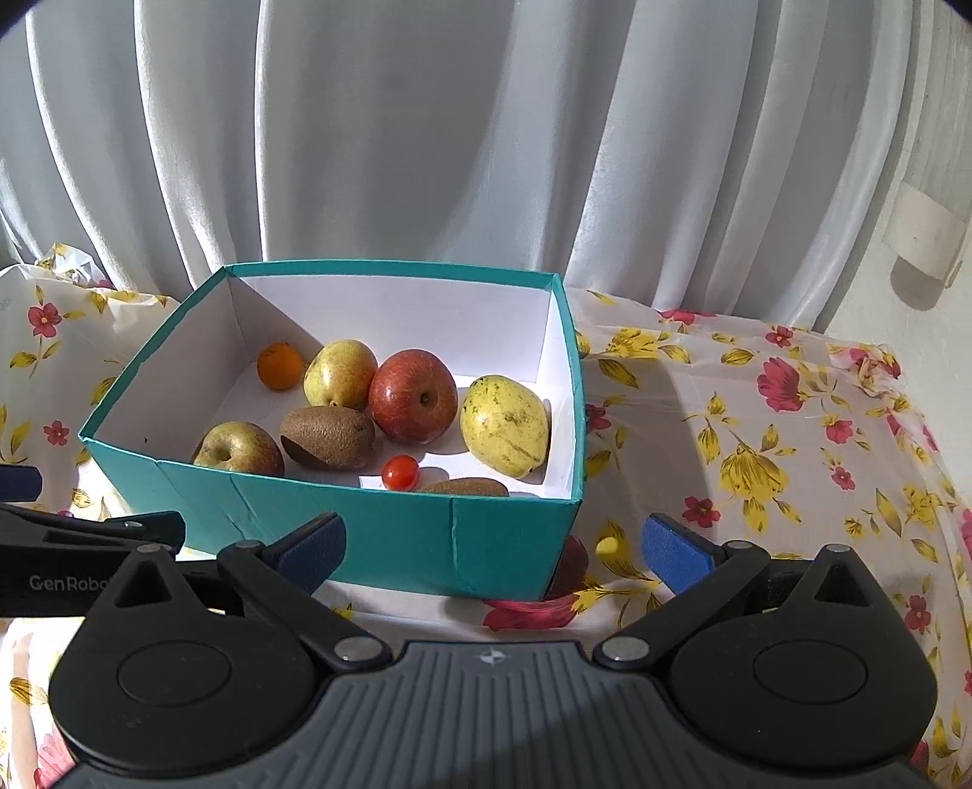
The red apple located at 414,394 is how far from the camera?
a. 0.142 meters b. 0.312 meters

b

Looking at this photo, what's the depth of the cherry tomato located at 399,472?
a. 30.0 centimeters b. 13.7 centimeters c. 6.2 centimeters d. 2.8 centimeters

a

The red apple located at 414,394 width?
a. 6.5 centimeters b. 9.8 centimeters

a

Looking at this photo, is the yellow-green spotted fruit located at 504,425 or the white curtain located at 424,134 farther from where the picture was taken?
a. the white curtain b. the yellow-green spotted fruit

a

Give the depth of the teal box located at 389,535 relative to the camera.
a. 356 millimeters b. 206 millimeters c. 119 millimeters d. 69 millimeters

b

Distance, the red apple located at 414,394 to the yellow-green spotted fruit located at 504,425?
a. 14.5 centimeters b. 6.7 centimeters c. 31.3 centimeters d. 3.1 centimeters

b

